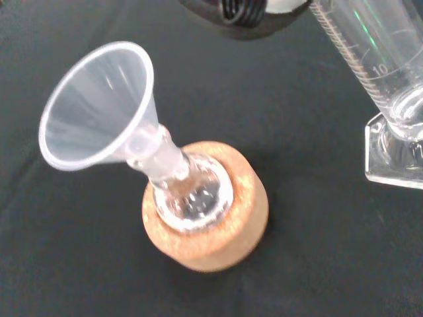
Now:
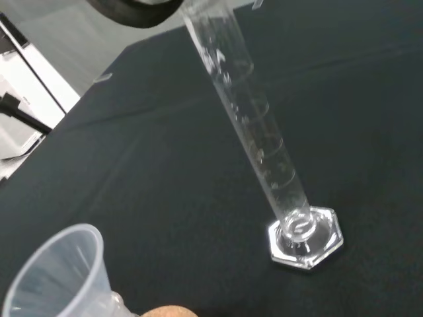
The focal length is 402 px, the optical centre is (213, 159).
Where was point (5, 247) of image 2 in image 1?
[27, 64]
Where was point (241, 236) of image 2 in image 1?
[293, 74]
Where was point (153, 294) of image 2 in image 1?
[190, 128]
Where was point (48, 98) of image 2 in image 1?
out of view
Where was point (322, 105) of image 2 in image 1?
out of view
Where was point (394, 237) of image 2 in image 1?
out of view
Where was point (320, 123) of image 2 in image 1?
out of view
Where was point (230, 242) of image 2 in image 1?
[280, 80]
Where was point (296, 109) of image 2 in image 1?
out of view
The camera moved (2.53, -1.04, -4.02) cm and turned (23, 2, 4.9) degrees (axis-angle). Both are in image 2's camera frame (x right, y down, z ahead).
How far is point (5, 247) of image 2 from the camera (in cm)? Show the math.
In image 1: (27, 64)
Lens distortion: small
With the camera's turn undone = (27, 64) rotated by (-23, -2, -4.9) degrees = (10, 245)
Disparity in x = 10 - 5 = 5 px, too small to triangulate
Depth ≈ 50.7 cm
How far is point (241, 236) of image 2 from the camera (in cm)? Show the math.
In image 1: (293, 74)
Lens distortion: small
With the camera's turn undone = (293, 74) rotated by (-23, -2, -4.9) degrees = (277, 232)
Disparity in x = 277 - 241 = 36 px
Pixels from centre = 277 - 213 = 64 px
Depth = (focal length × move right - pixels from centre × move ahead) / disparity = (402 × 2.53 - 64 × (-4.02)) / 36 = (1017.06 - (-257.28)) / 36 = 1274.34 / 36 = 35.4 cm
